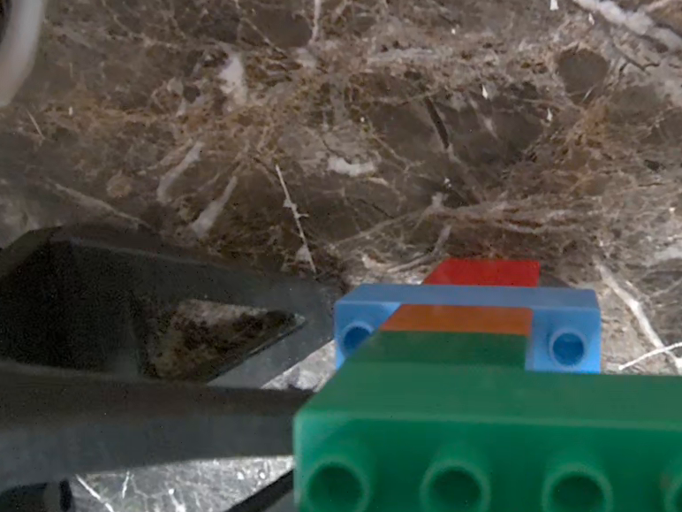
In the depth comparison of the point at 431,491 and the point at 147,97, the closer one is the point at 431,491.
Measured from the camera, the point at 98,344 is 204 mm away.
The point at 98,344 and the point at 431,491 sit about 145 mm from each other.
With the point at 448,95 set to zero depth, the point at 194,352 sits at 45 mm.
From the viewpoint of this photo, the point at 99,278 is 200 mm away.
